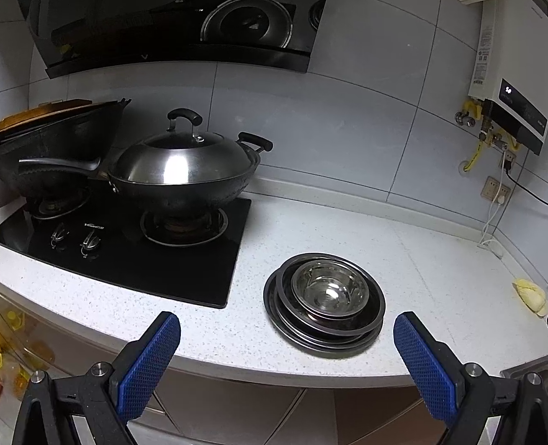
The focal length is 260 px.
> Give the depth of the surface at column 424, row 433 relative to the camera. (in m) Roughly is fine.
0.37
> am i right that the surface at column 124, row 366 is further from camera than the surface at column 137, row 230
no
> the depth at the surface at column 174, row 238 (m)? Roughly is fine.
0.50
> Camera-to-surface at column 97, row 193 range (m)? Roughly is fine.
0.63
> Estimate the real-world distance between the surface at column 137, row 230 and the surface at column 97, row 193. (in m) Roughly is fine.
0.27
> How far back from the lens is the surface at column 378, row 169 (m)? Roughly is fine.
0.74
